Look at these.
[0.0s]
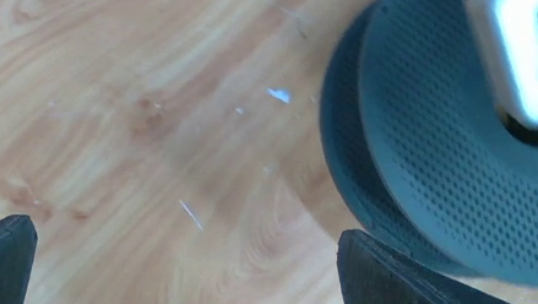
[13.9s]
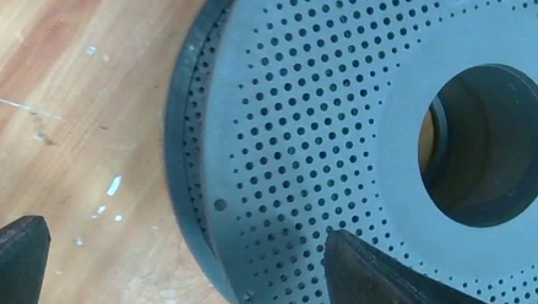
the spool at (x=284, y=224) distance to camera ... 162mm
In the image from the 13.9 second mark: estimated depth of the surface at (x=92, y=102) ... 201mm
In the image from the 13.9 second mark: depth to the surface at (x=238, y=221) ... 157mm
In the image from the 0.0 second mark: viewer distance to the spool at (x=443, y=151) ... 284mm
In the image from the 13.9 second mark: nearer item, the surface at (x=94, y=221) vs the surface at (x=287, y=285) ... the surface at (x=287, y=285)
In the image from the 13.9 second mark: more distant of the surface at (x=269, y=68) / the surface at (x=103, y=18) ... the surface at (x=103, y=18)
